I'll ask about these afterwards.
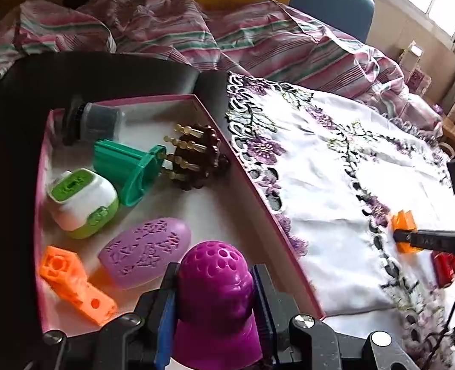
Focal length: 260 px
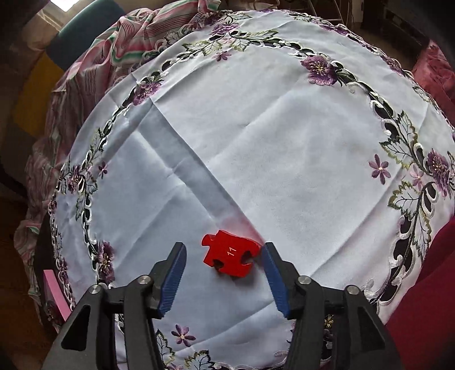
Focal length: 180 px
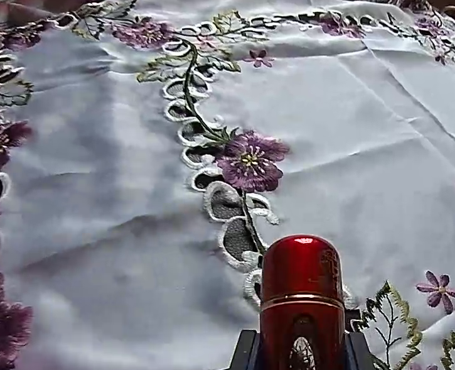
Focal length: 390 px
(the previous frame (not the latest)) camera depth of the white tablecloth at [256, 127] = 17 cm
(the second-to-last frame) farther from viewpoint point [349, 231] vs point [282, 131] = point [282, 131]
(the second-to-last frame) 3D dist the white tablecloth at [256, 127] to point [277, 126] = 2 cm
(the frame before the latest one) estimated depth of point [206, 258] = 14 cm
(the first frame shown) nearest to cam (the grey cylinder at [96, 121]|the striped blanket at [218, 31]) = the grey cylinder
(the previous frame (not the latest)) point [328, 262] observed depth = 12 cm
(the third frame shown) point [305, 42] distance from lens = 39 cm
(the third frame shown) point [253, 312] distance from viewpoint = 18 cm
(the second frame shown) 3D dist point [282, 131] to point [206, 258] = 14 cm
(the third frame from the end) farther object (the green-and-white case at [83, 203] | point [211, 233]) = point [211, 233]
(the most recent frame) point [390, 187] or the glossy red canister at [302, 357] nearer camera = the glossy red canister at [302, 357]
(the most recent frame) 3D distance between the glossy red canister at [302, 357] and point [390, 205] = 18 cm
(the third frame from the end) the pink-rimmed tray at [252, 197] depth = 24 cm
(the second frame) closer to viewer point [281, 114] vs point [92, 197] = point [281, 114]
